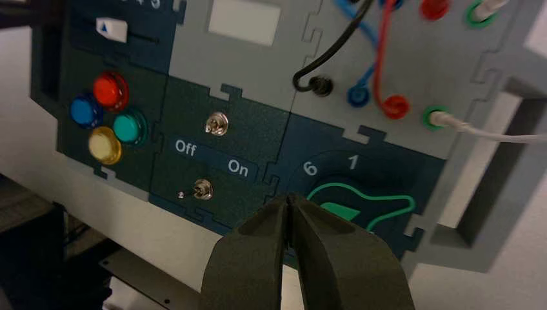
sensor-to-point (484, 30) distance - 14.4 cm
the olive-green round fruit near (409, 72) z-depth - olive-green round fruit not found
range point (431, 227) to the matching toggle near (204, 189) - 15.7 cm
